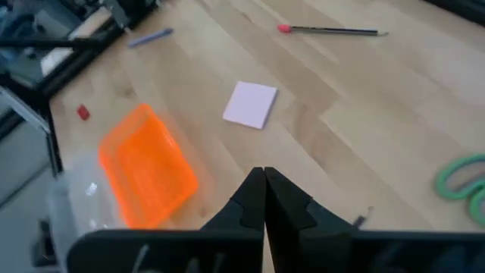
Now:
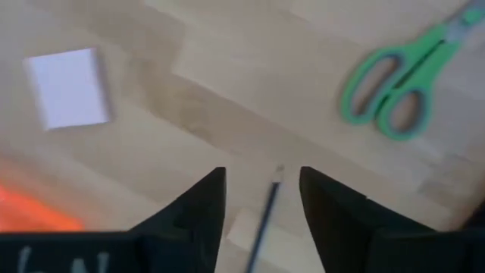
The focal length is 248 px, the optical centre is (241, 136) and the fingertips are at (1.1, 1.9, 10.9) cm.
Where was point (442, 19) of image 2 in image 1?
out of view
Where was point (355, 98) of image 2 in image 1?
[451, 181]
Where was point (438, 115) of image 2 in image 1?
out of view
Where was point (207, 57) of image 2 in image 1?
[346, 117]
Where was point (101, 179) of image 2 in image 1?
[232, 162]
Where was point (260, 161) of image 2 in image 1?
[356, 196]
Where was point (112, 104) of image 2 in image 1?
[269, 121]
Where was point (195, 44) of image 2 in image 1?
[342, 108]
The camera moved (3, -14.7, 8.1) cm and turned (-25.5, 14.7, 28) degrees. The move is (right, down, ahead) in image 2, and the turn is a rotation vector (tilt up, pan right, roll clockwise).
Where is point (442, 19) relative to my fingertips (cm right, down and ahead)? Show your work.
In image 1: out of view, so can't triangulate
Depth ≈ 19.9 cm
Right of the camera ≈ 16.4 cm
Down from the camera ≈ -9.6 cm
Offset = (right, down, depth) - fingertips = (16.4, -9.6, 19.9) - (1.1, 1.9, 10.9) = (15.3, -11.5, 9.0) cm
Between the fingers? no
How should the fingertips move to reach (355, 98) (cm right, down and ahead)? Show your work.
In image 1: (451, 181)
Lens distortion: small
Corrected for the turn = (451, 181) rotated by (25.5, -14.7, -28) degrees = (346, -10)
Disparity in y = -10 - 98 = -108 px
Pixels from centre = -10 - 136 = -146 px
Depth = (focal length · move down - pixels from centre · move ahead) / disparity = (248 · (-14.7) - (-146) · 8.1) / (-108) = (-3645.6 - (-1182.6)) / (-108) = -2463 / (-108) = 22.8 cm
Right of the camera = (x - centre x) · depth / focal length = (355 - 241) · 22.8 / 248 = 10.5 cm
Down from the camera = (y - centre y) · depth / focal length = (98 - 136) · 22.8 / 248 = -3.5 cm
Offset = (right, down, depth) - fingertips = (10.5, -3.5, 22.8) - (1.1, 1.9, 10.9) = (9.4, -5.4, 11.9) cm
Between the fingers? no
